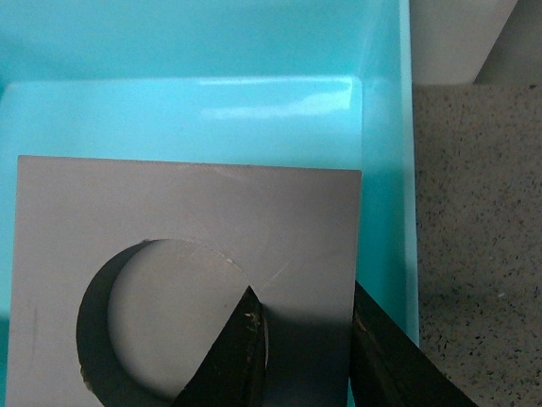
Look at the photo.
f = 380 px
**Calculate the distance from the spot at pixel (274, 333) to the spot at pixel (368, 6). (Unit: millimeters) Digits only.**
195

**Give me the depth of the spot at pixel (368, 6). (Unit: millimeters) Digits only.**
211

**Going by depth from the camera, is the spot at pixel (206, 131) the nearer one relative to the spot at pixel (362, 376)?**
No.

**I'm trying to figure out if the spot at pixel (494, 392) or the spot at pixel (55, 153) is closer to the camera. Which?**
spot at pixel (494, 392)

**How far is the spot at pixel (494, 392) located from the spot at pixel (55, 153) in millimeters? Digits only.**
328

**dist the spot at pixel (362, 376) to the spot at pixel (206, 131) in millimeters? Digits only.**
221

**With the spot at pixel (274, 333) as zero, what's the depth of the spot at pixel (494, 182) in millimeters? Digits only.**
146

